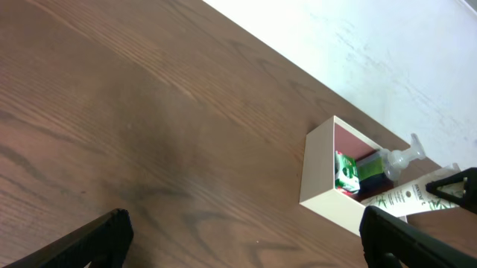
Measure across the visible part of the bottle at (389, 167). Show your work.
True size: about 7.3 cm
Opposite edges: (380, 149), (396, 180)
Size in the image = sqrt((396 - 380)^2 + (180 - 149)^2) = 35 px
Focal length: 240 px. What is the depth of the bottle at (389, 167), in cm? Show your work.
Distance = focal length * true size / size in the image = 240 * 7.3 / 35 = 50.1 cm
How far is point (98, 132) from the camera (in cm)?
35.7
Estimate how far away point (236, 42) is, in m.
0.648
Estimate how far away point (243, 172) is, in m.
0.450
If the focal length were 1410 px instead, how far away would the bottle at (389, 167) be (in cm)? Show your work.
Distance = focal length * true size / size in the image = 1410 * 7.3 / 35 = 294.1 cm
